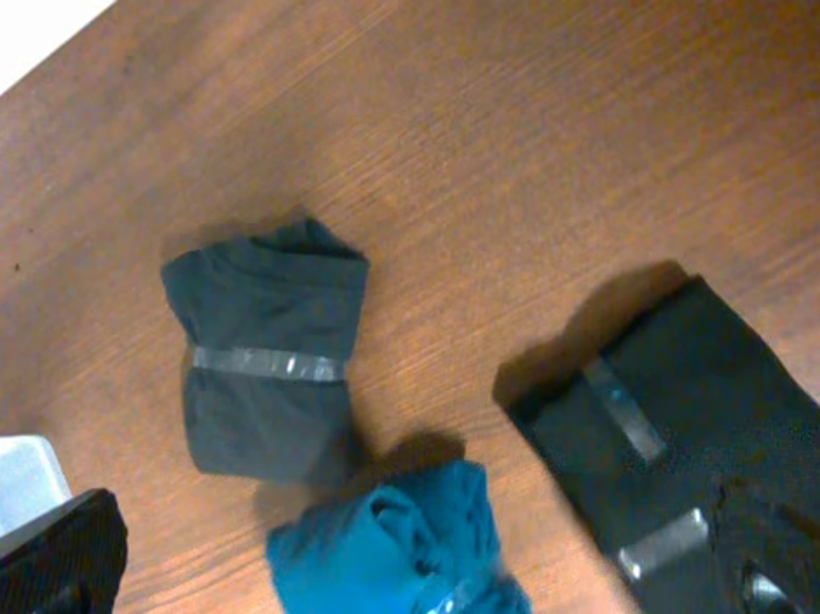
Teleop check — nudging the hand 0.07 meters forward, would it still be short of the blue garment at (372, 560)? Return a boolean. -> true
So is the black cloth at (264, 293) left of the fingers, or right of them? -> left
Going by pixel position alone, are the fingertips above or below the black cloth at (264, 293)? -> below
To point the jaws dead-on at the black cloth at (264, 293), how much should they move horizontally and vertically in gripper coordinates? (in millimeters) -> left 81, down 64
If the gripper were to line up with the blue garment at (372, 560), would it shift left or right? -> left
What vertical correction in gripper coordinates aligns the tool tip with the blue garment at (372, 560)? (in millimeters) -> down 162
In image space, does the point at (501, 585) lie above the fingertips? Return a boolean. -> false
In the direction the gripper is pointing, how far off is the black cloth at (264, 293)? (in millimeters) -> 250
